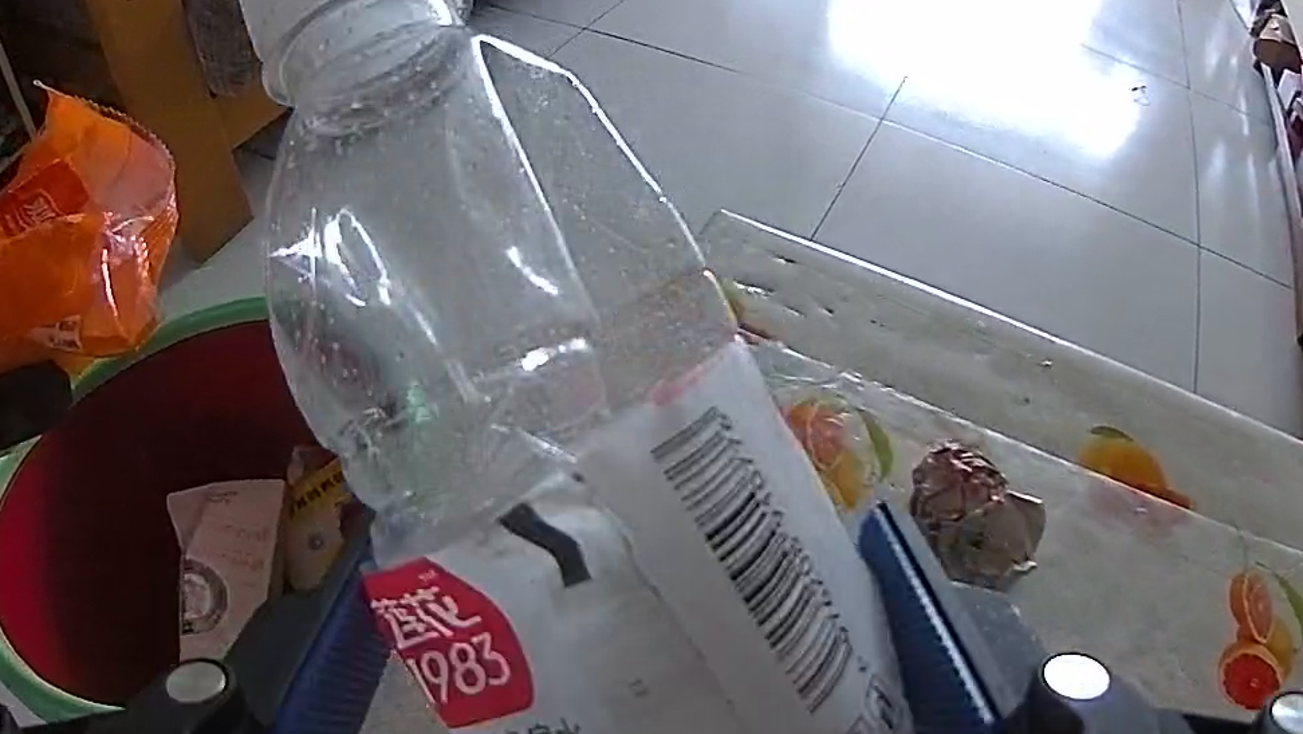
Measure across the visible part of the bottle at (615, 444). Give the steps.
Actual size ~ 4.9 cm
Edges: (377, 571), (757, 369)
Apparent size = sqrt((757 - 377)**2 + (571 - 369)**2) = 430 px
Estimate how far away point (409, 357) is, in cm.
9.1
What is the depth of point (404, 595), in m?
0.085
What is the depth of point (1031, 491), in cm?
35.2
